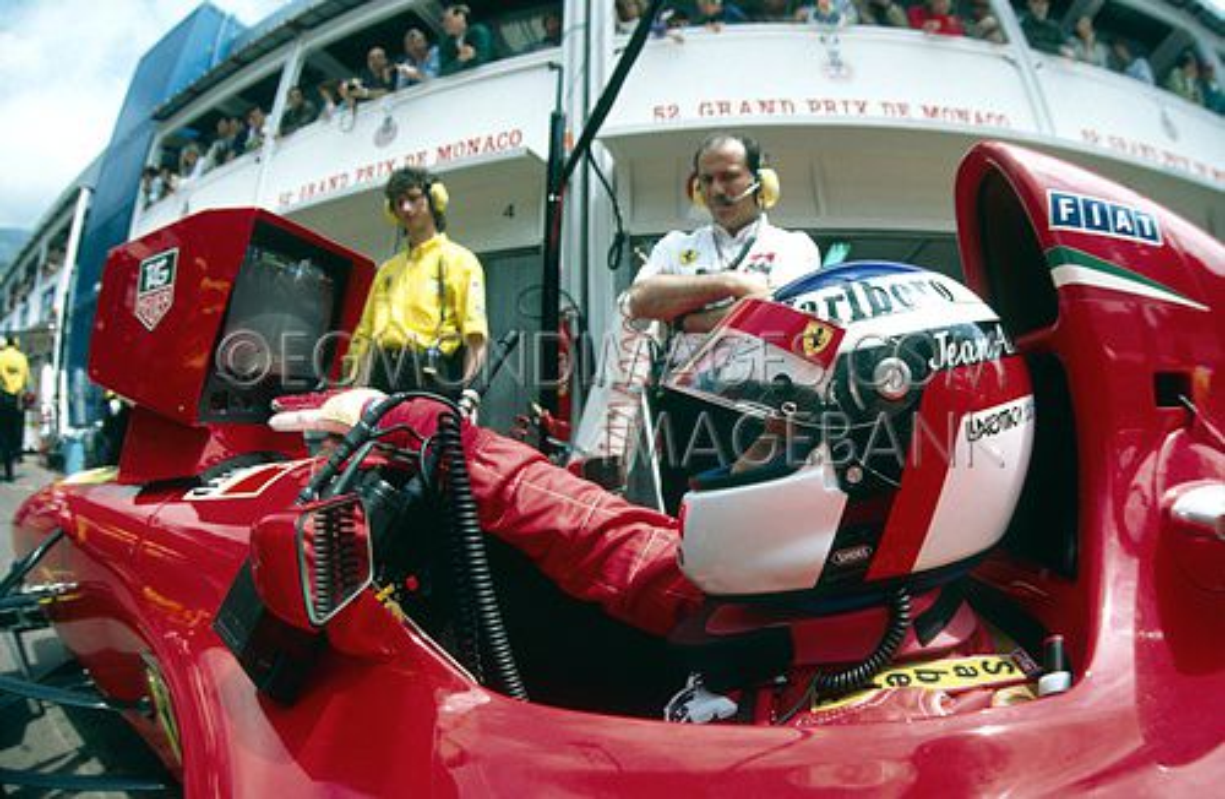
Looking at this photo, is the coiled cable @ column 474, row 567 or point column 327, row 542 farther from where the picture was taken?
The coiled cable @ column 474, row 567.
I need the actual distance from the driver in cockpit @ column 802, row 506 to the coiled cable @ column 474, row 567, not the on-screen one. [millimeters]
331 mm.
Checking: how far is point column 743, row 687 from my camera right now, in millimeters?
775 mm.
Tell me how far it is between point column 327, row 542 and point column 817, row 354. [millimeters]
482 mm.
